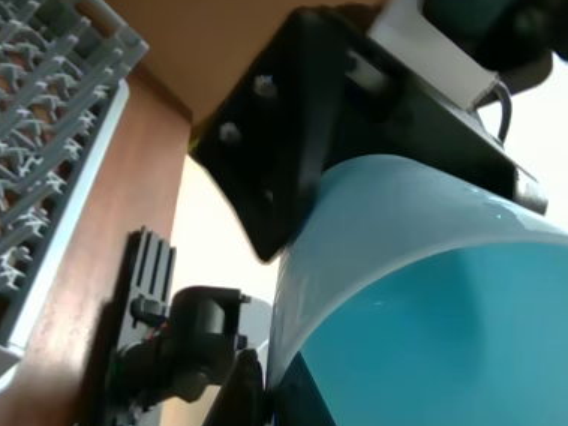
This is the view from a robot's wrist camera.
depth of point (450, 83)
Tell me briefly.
18.4 centimetres or so.
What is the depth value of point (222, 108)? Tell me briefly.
Approximately 17.6 centimetres.
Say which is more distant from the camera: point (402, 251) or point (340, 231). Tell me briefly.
Point (340, 231).
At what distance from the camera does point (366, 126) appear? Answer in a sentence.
The camera is 18.9 centimetres from point (366, 126).
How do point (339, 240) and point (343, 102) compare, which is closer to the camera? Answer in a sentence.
Pretty sure it's point (339, 240).
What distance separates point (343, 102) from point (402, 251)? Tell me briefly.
Just about 12.6 centimetres.
